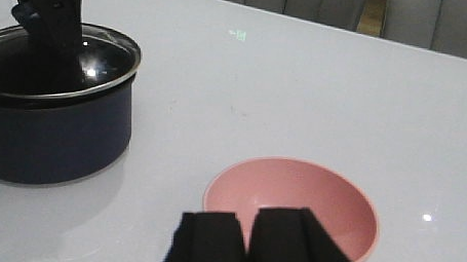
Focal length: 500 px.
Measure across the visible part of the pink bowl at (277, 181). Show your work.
Physical span ~ 13.5 cm
Edge pixels: (207, 189), (377, 221)
Apparent span = sqrt((377 - 207)**2 + (221 - 189)**2) = 173 px
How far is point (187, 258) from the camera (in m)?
0.09
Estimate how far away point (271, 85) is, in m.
0.71
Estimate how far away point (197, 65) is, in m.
0.74
